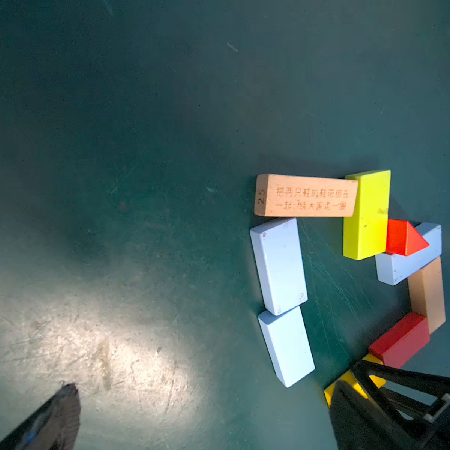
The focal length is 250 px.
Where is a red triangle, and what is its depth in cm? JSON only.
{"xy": [405, 241], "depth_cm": 18.6}
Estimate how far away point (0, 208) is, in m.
0.125
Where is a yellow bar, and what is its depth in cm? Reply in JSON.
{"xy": [365, 227], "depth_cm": 18.8}
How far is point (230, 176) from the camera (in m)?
0.161
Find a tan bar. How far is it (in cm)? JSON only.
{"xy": [288, 195], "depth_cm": 16.1}
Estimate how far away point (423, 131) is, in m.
0.207
